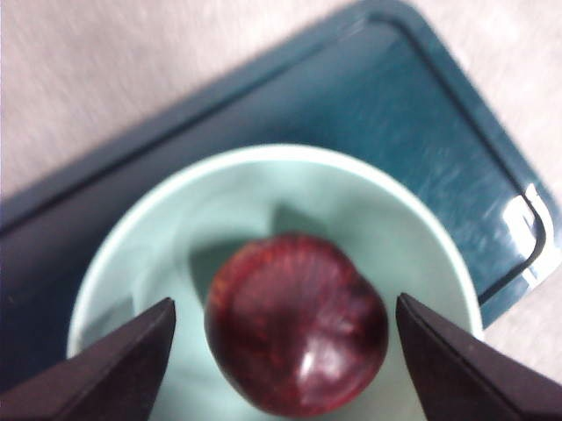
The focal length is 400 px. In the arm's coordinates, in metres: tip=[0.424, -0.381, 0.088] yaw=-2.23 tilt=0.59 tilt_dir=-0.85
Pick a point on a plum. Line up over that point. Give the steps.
Plum: at (298, 335)
Where the gripper would land: (290, 306)
Offset right in the picture ≈ 0.001 m
Offset up in the picture ≈ -0.007 m
Picture right, in the arm's axes = (cos(yaw), sin(yaw)) = (cos(-2.23), sin(-2.23)) = (-0.612, -0.790)
Picture up, in the arm's axes = (-sin(yaw), cos(yaw)) = (0.790, -0.612)
Move = offset right × picture right + offset up × picture up = 0.001 × (-0.612, -0.790) + (-0.007) × (0.790, -0.612) = (-0.006, 0.003) m
New position = tip + move = (0.424, -0.381) + (-0.006, 0.003) = (0.418, -0.378) m
Distance to move = √((-0.006)² + 0.003²) = 0.007 m
Lined up before the move (within 0.02 m)? 0.007 < 0.02, so yes
